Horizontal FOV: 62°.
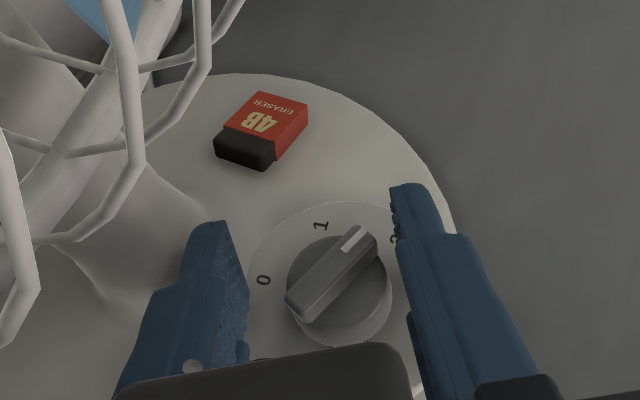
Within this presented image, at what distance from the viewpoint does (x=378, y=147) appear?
0.704 ft

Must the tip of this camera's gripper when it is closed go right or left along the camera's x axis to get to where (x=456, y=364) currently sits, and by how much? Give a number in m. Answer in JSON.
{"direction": "right", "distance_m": 0.024}

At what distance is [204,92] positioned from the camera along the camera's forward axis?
0.798 feet

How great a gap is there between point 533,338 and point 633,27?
157 mm

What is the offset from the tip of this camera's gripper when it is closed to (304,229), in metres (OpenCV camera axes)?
(-0.004, -0.002, 0.024)

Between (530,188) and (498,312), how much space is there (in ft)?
0.430

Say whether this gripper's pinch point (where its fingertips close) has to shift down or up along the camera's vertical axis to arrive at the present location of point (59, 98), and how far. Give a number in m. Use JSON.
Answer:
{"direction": "up", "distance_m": 0.033}

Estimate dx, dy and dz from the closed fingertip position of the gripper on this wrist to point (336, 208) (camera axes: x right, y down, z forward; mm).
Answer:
(7, -10, 26)

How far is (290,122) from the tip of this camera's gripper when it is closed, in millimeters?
65

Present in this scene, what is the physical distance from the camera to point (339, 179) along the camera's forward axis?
0.203m

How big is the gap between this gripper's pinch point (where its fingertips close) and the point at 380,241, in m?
0.027

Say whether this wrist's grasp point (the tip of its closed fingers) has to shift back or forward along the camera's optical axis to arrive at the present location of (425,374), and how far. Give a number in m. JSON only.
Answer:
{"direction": "back", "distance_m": 0.040}

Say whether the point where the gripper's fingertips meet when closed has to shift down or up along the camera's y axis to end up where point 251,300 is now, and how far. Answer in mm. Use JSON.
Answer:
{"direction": "down", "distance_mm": 20}

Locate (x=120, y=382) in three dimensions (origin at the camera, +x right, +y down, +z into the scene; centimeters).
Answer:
(-3.9, 3.5, 10.2)

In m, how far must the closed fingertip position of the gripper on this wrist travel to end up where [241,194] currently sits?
0.047

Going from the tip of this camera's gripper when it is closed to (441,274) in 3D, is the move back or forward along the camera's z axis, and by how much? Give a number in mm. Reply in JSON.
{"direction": "back", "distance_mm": 48}

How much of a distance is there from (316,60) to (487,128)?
92 millimetres

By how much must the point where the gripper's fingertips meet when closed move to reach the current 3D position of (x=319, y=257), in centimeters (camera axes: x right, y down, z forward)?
(0.1, 0.5, 0.1)

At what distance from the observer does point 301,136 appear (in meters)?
0.216

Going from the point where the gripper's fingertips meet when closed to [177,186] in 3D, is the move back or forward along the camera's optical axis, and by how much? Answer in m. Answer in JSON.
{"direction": "forward", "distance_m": 0.039}
